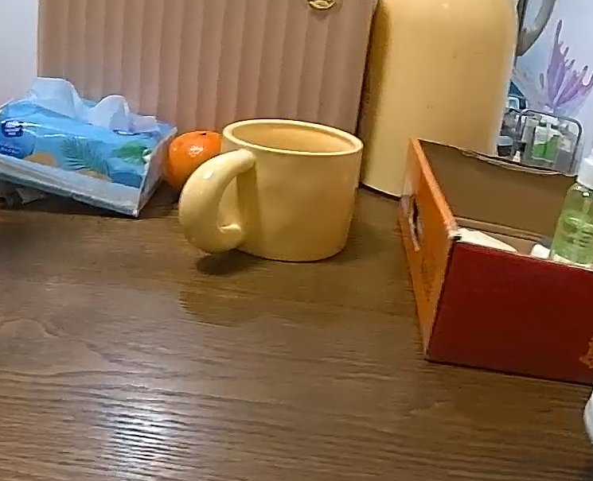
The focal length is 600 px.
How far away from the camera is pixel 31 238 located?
15.72 inches

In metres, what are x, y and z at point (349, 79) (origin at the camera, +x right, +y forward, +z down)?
(0.047, 0.517, -0.145)

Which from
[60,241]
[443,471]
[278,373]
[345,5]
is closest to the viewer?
[443,471]

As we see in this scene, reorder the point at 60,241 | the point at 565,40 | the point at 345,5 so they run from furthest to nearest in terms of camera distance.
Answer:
the point at 565,40
the point at 345,5
the point at 60,241

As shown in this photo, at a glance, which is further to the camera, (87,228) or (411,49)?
(411,49)

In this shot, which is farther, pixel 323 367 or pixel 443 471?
pixel 323 367

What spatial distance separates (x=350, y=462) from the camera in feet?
0.76

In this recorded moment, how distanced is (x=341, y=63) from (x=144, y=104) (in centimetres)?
18.0

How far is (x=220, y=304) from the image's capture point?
0.34m

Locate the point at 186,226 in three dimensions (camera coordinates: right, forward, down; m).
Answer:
(-0.066, 0.356, -0.009)

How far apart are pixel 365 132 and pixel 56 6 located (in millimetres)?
314

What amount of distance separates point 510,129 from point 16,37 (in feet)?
7.39

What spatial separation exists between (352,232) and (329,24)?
187mm

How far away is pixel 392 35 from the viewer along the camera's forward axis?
0.52m

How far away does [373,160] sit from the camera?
56.1 cm

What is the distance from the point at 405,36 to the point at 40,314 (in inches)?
15.11

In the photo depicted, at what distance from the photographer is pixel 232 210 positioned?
0.40 m

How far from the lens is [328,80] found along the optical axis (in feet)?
1.70

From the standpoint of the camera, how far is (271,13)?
0.49 m

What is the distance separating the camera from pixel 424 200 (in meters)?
0.37

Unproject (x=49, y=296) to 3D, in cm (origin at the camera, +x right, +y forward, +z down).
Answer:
(-14.5, 32.9, 2.9)

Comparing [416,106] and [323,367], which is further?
[416,106]

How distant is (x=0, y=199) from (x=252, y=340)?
0.946 ft
